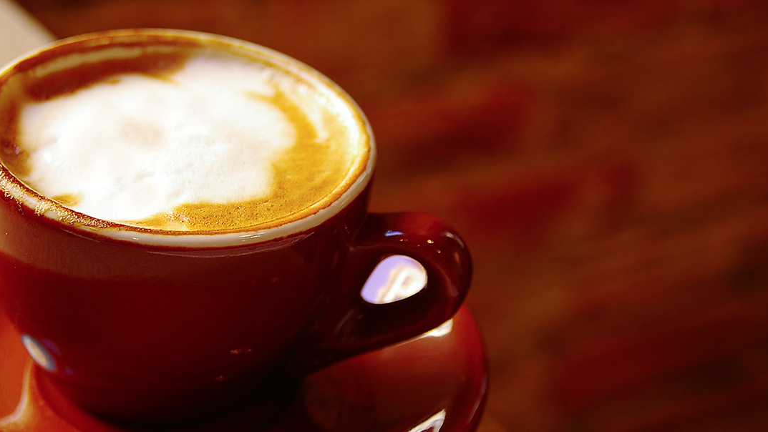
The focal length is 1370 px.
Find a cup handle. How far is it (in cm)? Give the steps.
Location: (399, 315)
Endpoints: (296, 371), (453, 231)
Apparent size = sqrt((453 - 296)**2 + (371 - 231)**2) = 210 px
Real size ~ 4.9 cm
Distance from the camera = focal length * real size / apparent size = 1370 * 4.9 / 210 = 32.0 cm
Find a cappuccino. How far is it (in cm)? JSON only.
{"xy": [178, 134], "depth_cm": 33.2}
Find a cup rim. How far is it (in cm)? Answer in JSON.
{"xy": [155, 236], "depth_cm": 28.4}
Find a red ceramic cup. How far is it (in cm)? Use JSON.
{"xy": [194, 287], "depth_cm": 29.0}
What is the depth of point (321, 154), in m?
0.338
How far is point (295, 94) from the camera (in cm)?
36.0
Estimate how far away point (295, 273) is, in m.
0.301
